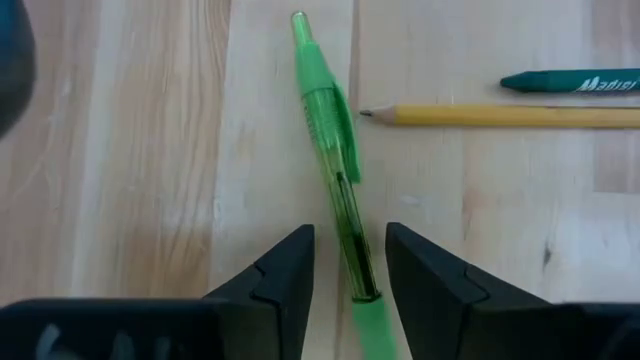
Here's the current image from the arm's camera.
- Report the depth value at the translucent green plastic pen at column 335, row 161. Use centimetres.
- It's 10.6 cm away.
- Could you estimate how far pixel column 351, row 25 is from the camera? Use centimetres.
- 11.5 cm or so.
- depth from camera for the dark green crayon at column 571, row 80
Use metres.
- Roughly 0.116 m from the viewpoint.
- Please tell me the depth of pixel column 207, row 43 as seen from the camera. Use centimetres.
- Roughly 11.0 cm from the viewpoint.
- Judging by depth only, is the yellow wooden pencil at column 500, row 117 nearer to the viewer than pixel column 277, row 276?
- no
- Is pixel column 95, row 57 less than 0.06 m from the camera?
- no
